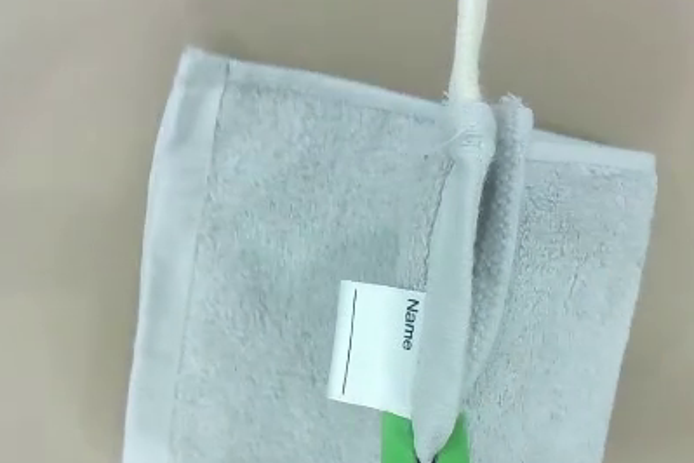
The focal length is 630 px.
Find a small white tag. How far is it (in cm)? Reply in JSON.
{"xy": [374, 361], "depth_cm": 14.1}
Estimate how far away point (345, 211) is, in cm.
23.7
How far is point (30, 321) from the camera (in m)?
0.231
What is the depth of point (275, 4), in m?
0.218
